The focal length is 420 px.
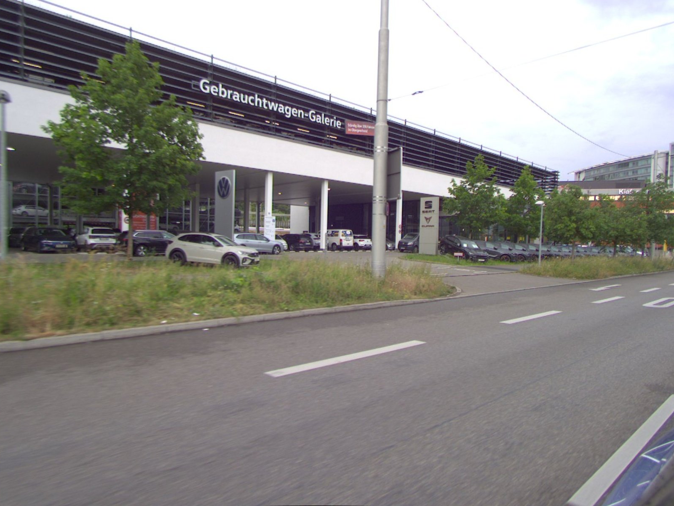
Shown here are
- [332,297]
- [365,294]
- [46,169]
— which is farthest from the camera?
[46,169]

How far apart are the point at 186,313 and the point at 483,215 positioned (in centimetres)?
3442

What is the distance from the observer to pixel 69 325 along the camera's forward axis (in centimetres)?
681

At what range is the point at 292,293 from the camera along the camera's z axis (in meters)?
10.3

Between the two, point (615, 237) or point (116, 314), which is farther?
point (615, 237)

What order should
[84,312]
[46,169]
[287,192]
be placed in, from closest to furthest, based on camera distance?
[84,312] < [46,169] < [287,192]

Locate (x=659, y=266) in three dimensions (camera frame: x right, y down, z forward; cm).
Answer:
(2711, 106, 3640)

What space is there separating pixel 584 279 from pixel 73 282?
23.9 m

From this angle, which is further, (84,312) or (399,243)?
(399,243)

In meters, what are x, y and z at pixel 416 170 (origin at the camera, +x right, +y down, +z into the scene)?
(8.28, -8.30, 44.04)

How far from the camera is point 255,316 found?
8.68 metres

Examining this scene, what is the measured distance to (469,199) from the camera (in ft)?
121

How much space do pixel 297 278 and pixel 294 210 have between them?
62871mm

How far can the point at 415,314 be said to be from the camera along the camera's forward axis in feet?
32.5

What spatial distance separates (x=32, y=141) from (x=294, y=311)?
73.2 feet

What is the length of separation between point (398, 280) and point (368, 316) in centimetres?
433

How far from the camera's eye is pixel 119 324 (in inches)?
283

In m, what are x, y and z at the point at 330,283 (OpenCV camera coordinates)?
(-0.18, 0.77, 10.77)

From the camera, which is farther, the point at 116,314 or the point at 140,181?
the point at 140,181

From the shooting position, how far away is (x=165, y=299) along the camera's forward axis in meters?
8.71

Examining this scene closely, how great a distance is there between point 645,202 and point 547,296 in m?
33.8

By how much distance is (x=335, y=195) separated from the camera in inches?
1995

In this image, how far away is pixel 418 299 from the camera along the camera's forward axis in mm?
12526
